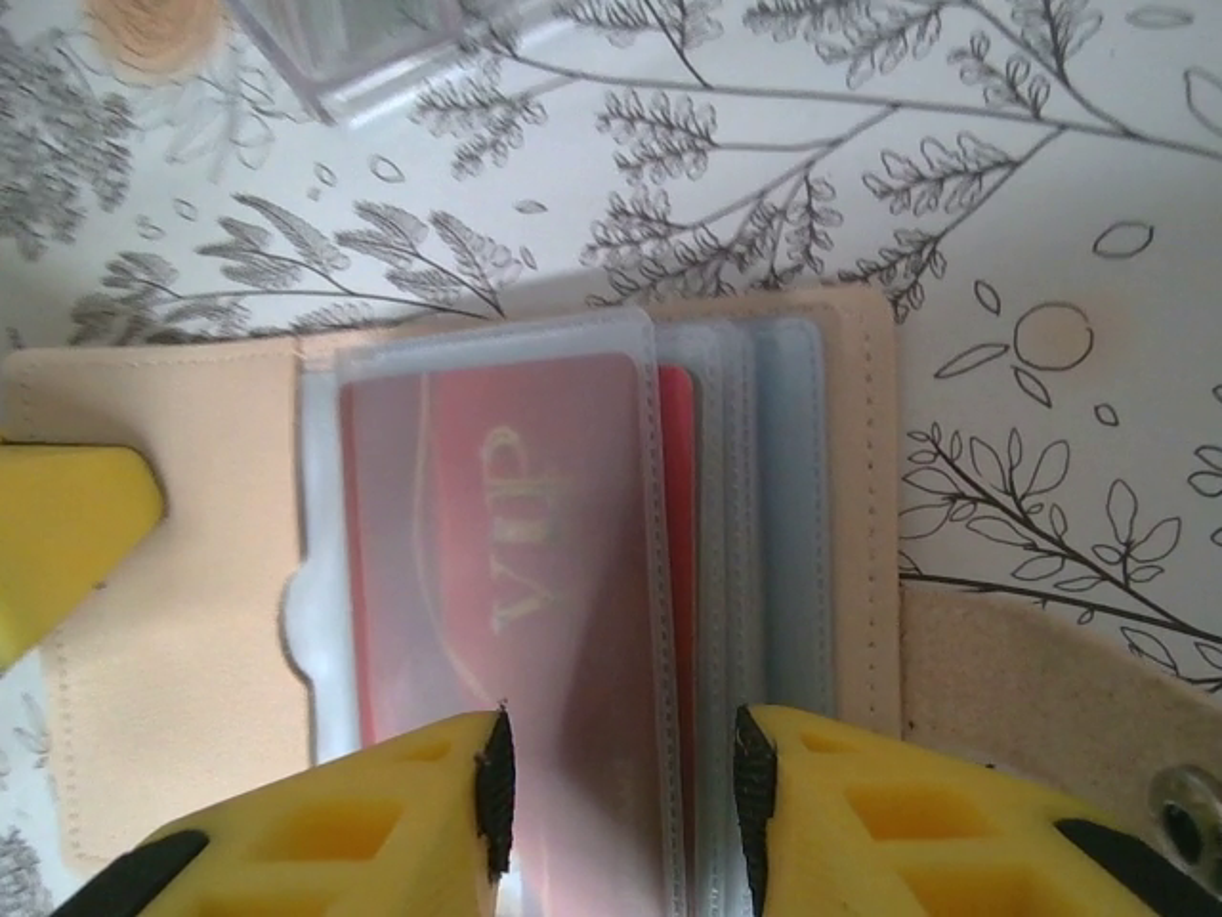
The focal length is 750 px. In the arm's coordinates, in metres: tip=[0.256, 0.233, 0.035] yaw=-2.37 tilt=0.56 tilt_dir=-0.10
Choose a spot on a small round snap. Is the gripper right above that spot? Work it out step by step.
Small round snap: at (1194, 793)
Going straight down, the gripper lands at: (647, 719)
Offset right in the picture ≈ 0.067 m
Offset up in the picture ≈ -0.008 m
Picture right, in the arm's axes = (cos(yaw), sin(yaw)) = (cos(-2.37), sin(-2.37)) = (-0.717, -0.697)
Picture up, in the arm's axes = (-sin(yaw), cos(yaw)) = (0.697, -0.717)
Move = offset right * picture right + offset up * picture up = 0.067 * (-0.717, -0.697) + (-0.008) * (0.697, -0.717) = (-0.054, -0.041) m
New position = tip + move = (0.256, 0.233) + (-0.054, -0.041) = (0.202, 0.192) m
Distance to move = sqrt((-0.054)^2 + (-0.041)^2) = 0.068 m
Lined up (within 0.02 m)? 0.068 >= 0.02, so no
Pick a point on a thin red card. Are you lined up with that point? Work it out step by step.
Thin red card: at (516, 554)
Going straight down, the gripper lands at: (647, 719)
Offset right in the picture ≈ -0.019 m
Offset up in the picture ≈ 0.022 m
Picture right, in the arm's axes = (cos(yaw), sin(yaw)) = (cos(-2.37), sin(-2.37)) = (-0.717, -0.697)
Picture up, in the arm's axes = (-sin(yaw), cos(yaw)) = (0.697, -0.717)
Move = offset right * picture right + offset up * picture up = -0.019 * (-0.717, -0.697) + 0.022 * (0.697, -0.717) = (0.029, -0.003) m
New position = tip + move = (0.256, 0.233) + (0.029, -0.003) = (0.285, 0.230) m
Distance to move = sqrt(0.029^2 + (-0.003)^2) = 0.029 m
Lined up (within 0.02 m)? 0.029 >= 0.02, so no
